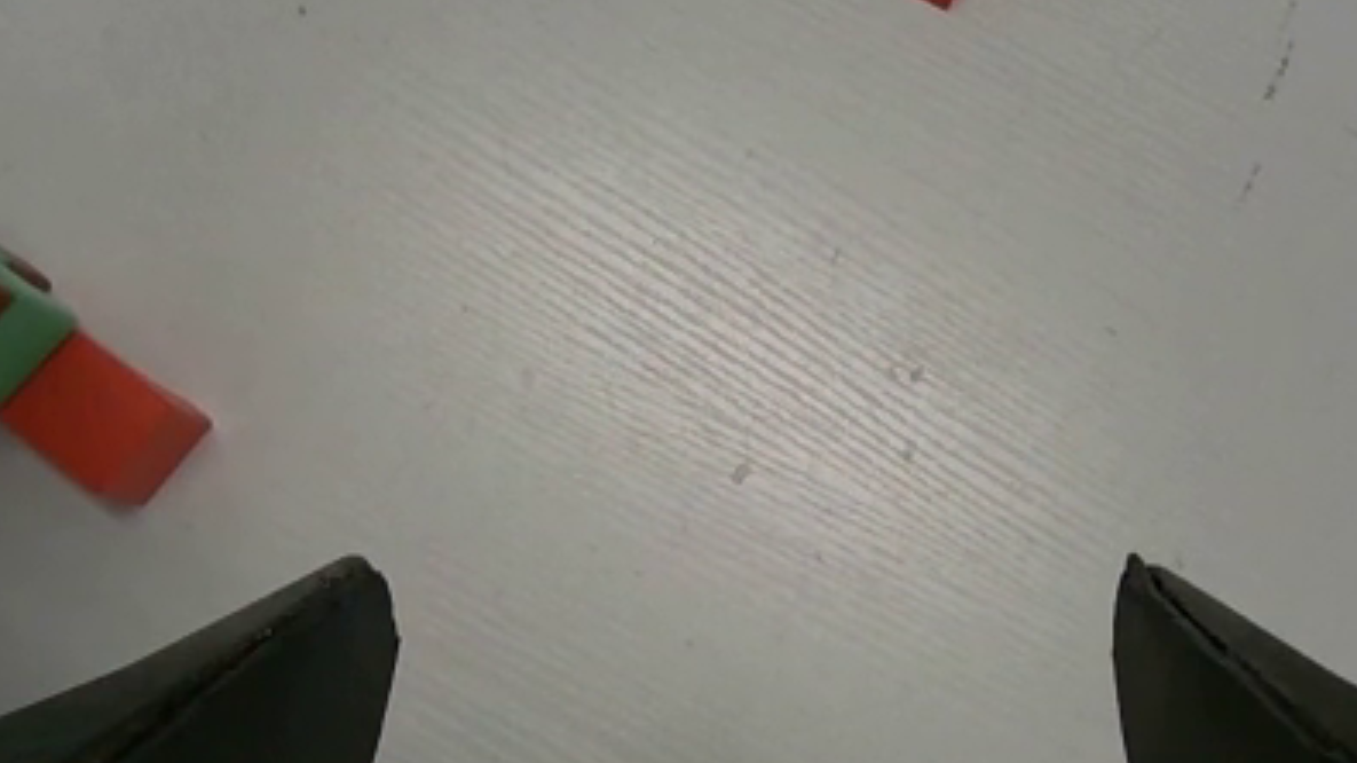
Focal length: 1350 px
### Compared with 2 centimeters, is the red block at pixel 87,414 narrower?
Nope.

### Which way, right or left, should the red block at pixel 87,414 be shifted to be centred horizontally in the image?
right

